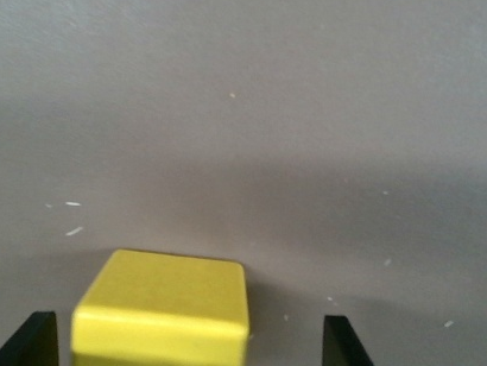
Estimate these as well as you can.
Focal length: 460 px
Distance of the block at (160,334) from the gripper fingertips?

1.4 in.

